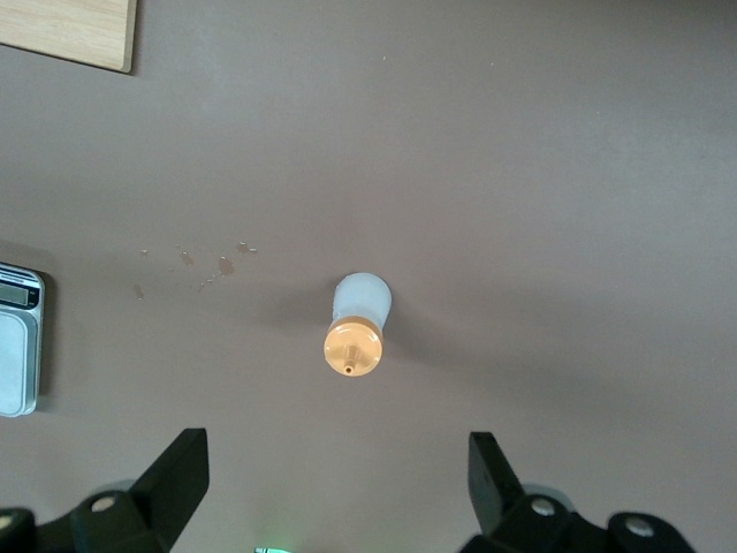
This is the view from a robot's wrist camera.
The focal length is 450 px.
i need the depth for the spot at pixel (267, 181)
53 centimeters.
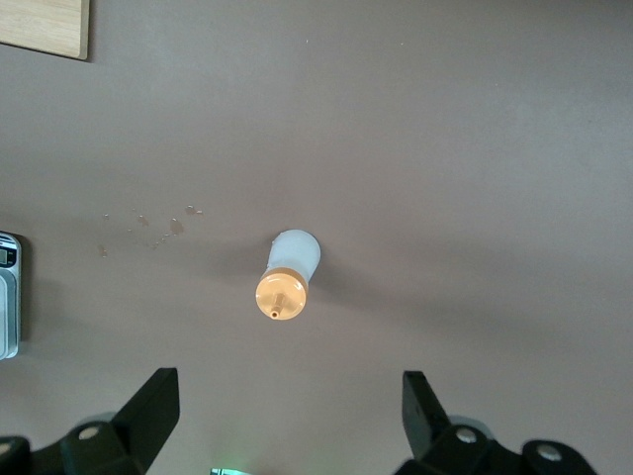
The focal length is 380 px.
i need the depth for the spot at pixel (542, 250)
54 centimeters.
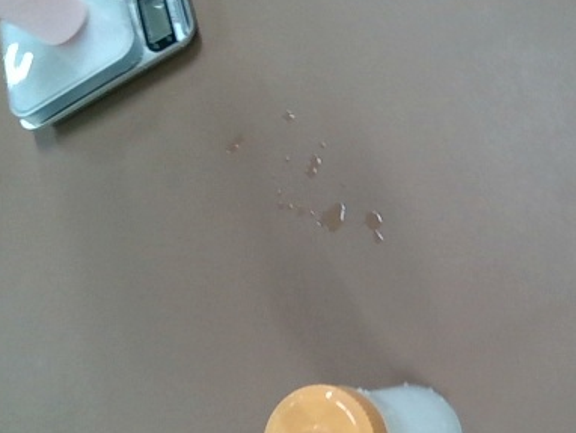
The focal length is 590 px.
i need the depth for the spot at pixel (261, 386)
44 centimeters.
